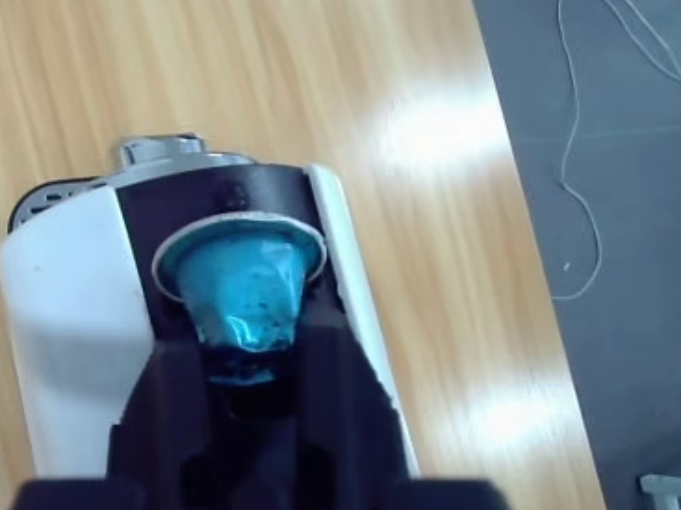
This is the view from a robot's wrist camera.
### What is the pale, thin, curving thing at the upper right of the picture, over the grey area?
It is a thin cord or cable lying on the grey floor.

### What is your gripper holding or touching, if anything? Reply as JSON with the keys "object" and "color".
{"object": "coffee capsule", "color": "blue"}

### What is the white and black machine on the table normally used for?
It is normally used for brewing coffee.

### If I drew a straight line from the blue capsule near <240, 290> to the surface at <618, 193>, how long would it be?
About 6.5 ft.

